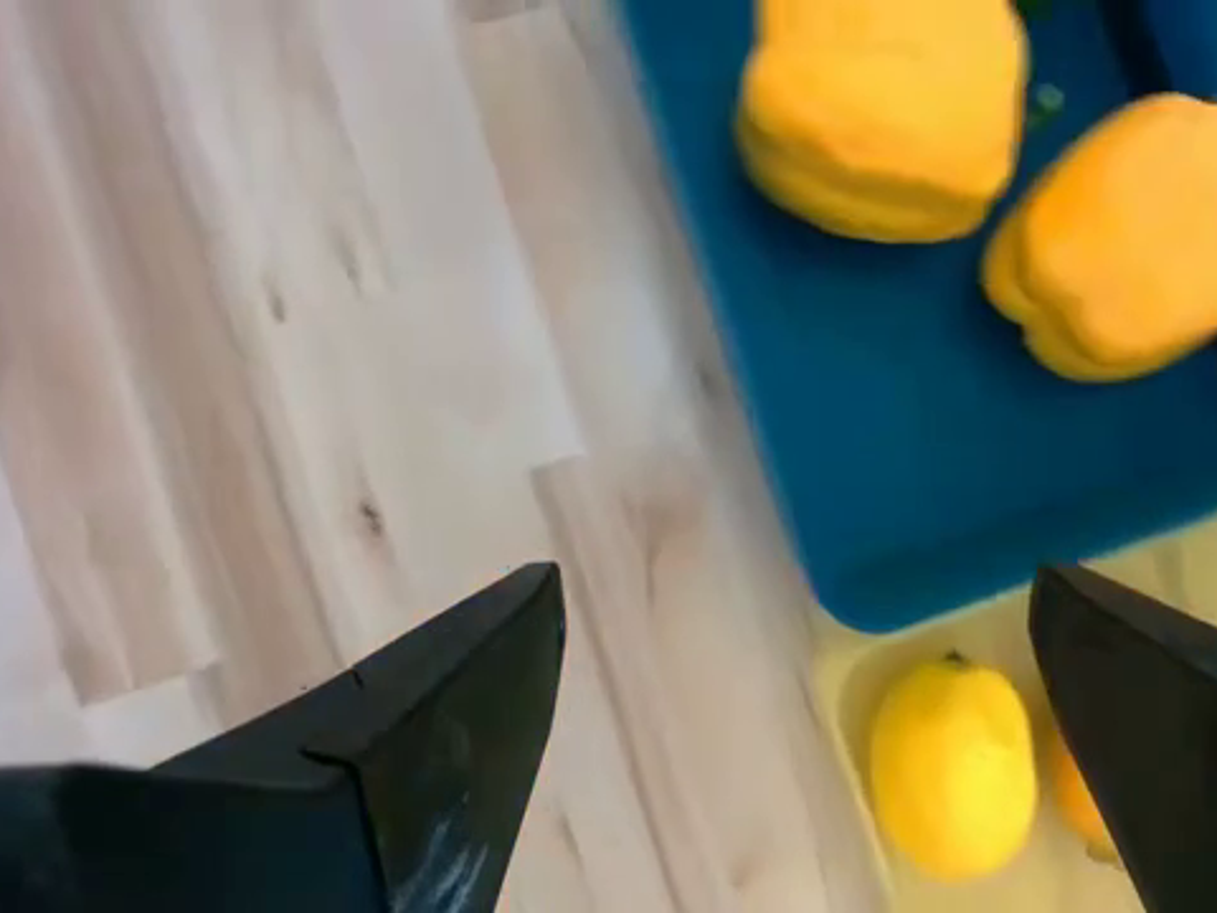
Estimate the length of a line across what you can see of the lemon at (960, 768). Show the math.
True span ~ 4.7 cm
Opposite edges: (870, 768), (1033, 768)
Apparent span = 1033 - 870 = 163 px
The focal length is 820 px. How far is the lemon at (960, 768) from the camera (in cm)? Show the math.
Depth = focal length * true span / apparent span = 820 * 4.7 / 163 = 23.6 cm
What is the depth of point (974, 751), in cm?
23.6
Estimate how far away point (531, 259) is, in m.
0.273
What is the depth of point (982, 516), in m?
0.284
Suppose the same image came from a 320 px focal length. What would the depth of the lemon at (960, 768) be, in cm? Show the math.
Depth = focal length * true span / apparent span = 320 * 4.7 / 163 = 9.2 cm
